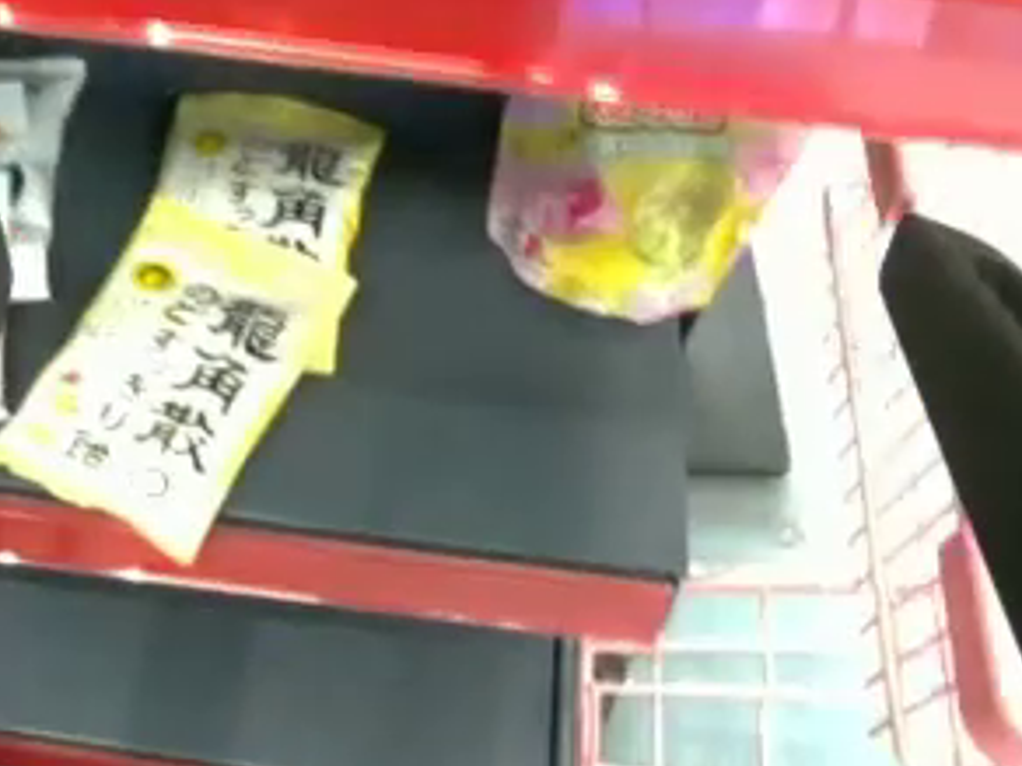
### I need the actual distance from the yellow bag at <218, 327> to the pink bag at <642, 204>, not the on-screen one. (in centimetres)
24.3

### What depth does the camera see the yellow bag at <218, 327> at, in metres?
0.654

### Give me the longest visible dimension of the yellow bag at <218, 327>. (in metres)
0.181

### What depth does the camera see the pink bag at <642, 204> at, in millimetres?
615

